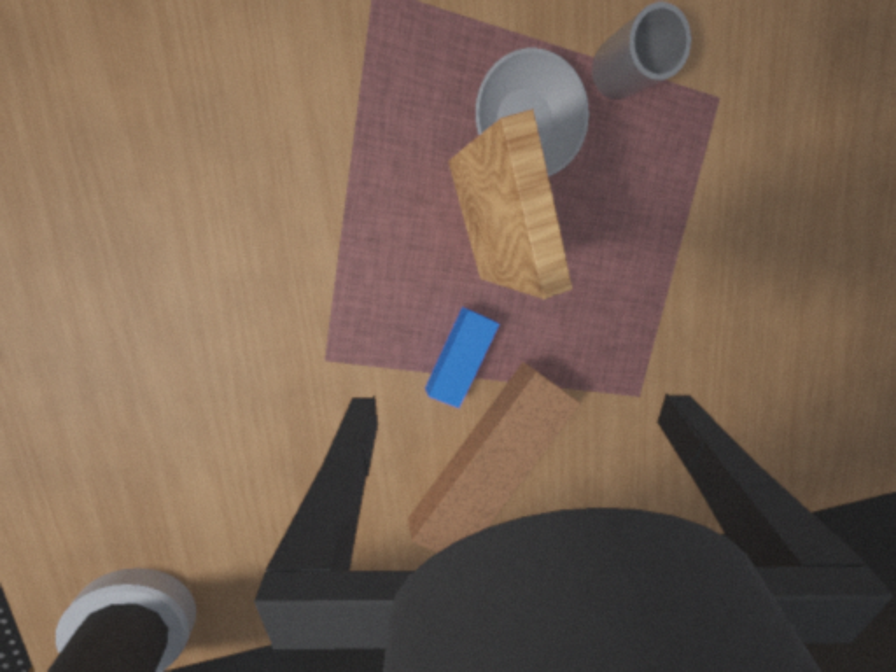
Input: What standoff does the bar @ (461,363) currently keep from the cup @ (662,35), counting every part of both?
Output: 194 millimetres
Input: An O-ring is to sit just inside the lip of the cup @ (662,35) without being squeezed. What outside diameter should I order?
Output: 39 millimetres
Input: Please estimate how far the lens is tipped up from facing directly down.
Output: 17°
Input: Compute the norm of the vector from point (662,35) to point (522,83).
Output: 102 millimetres
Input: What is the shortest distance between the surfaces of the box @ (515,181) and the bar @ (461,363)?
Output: 26 millimetres
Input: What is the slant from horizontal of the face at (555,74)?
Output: 44°
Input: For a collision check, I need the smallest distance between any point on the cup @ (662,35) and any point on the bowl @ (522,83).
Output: 22 millimetres
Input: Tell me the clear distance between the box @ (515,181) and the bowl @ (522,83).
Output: 5 millimetres
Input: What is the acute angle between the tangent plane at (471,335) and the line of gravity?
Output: 90°
